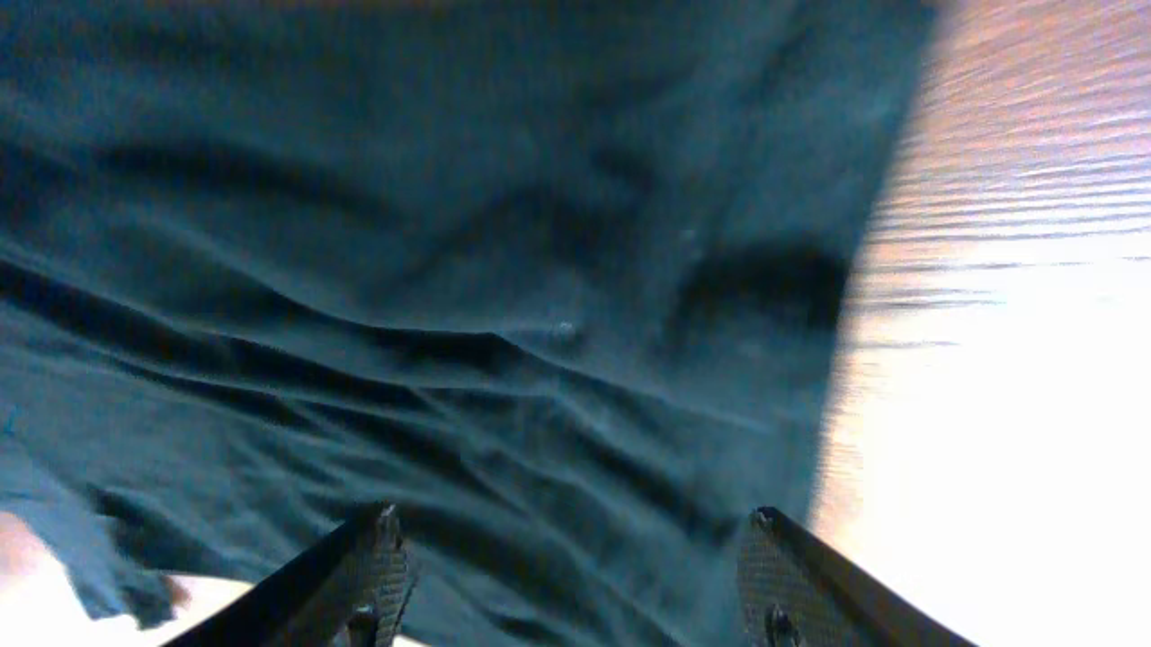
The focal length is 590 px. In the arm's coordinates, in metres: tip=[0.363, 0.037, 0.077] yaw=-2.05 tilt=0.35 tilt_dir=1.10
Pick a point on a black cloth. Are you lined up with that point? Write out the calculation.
Black cloth: pixel (428, 243)
Spot straight below the gripper: (665, 346)
Gap right in the image ≈ -0.073 m
Gap up in the image ≈ 0.019 m
Image right, in the arm's axes = (cos(yaw), sin(yaw)) = (cos(-2.05), sin(-2.05)) = (-0.461, -0.887)
Image up, in the arm's axes = (-sin(yaw), cos(yaw)) = (0.887, -0.461)
Move = gap right × image right + gap up × image up = -0.073 × (-0.461, -0.887) + 0.019 × (0.887, -0.461) = (0.051, 0.056) m
Goal = tip + move = (0.363, 0.037) + (0.051, 0.056) = (0.414, 0.093) m
Distance to move = √(0.051² + 0.056²) = 0.076 m
Lined up (within 0.02 m)? 0.076 ≥ 0.02, so no
